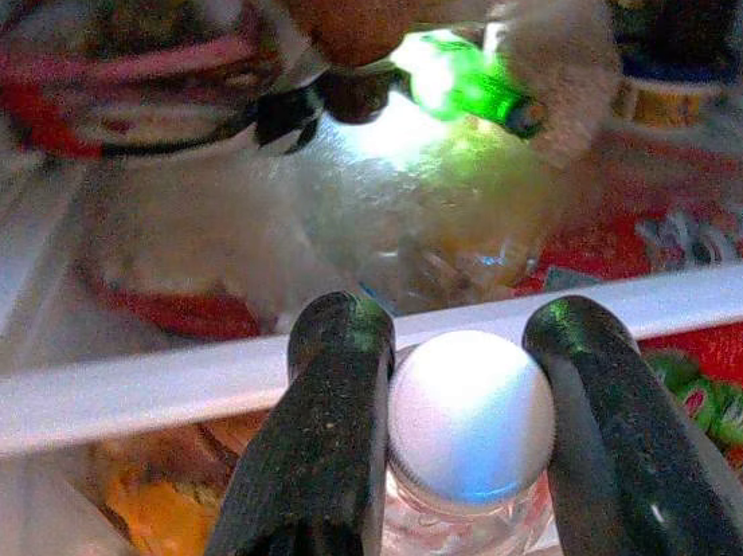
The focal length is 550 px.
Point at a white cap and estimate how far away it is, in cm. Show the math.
Pixel: (470, 400)
Endpoints: (471, 331), (471, 506)
Span in pixels = 506 - 331 = 175 px
Physical span ≈ 2.7 cm
Depth = focal length · physical span / span in pixels = 550 · 2.7 / 175 = 8.5 cm
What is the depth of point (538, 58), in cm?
42.9
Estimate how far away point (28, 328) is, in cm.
29.2
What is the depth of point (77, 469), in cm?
32.8
